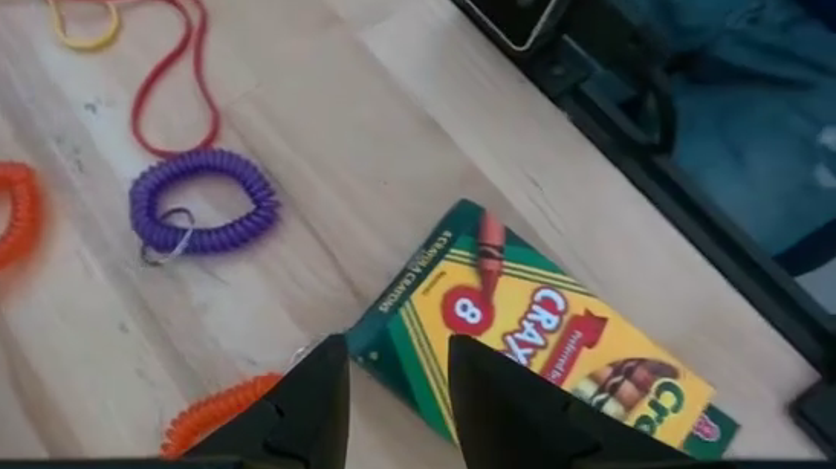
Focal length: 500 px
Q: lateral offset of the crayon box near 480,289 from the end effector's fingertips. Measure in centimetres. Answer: 3.4 cm to the right.
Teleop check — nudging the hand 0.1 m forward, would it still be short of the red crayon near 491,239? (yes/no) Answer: No.
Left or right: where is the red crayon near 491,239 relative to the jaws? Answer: Right.
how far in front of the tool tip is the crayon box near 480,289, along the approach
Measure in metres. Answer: 0.059 m.
